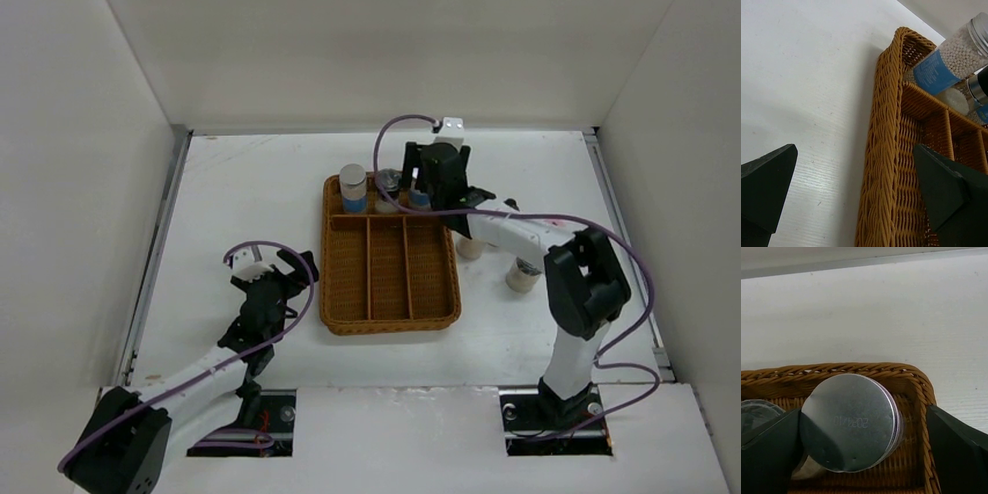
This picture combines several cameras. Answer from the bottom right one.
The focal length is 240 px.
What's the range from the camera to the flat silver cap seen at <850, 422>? Approximately 13.3 cm.
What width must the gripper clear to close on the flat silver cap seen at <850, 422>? Approximately 5.7 cm.
